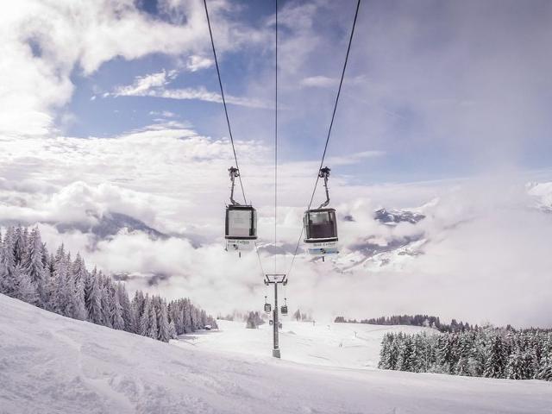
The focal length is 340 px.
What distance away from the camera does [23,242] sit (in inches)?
2263

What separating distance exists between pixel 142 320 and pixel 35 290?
25.5 m

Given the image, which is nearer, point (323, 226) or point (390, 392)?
point (390, 392)

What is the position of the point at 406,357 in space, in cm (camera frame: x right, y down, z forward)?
(2554, 2942, 6562)

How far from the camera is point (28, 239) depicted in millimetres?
57750

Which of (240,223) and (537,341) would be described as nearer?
(240,223)

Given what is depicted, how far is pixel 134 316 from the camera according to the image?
235 feet

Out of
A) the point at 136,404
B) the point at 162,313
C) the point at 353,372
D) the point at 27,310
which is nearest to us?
the point at 136,404

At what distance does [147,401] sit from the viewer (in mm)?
6641

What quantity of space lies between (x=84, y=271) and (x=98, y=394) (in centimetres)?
6165

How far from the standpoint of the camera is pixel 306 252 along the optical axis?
59.3 feet

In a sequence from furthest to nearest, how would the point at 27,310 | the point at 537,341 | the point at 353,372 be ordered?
1. the point at 537,341
2. the point at 353,372
3. the point at 27,310

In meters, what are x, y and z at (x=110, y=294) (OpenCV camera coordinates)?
(-32.75, 17.36, 66.56)

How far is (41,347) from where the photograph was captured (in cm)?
862

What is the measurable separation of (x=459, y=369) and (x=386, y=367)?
1746 centimetres

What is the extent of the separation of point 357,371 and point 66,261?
58533mm

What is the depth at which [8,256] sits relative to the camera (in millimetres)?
50344

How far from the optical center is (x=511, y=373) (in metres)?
46.9

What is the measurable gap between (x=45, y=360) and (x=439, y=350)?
68110mm

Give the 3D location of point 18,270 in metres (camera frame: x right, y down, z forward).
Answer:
(-37.34, 9.19, 48.69)

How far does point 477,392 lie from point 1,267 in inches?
2254

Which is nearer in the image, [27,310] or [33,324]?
[33,324]

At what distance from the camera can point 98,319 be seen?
58.3 m
